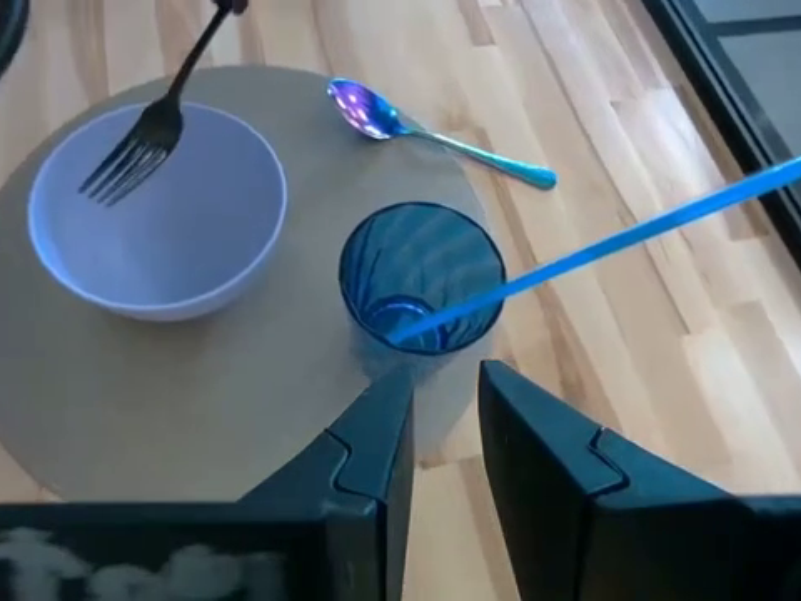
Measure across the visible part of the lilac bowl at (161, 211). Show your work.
True size ≈ 14.5 cm
Edges: (38, 167), (273, 245)
Size in pixels = sqrt((273 - 38)^2 + (245 - 167)^2) = 248 px
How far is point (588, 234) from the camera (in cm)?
44.5
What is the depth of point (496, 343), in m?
0.396
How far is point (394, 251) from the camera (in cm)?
32.9
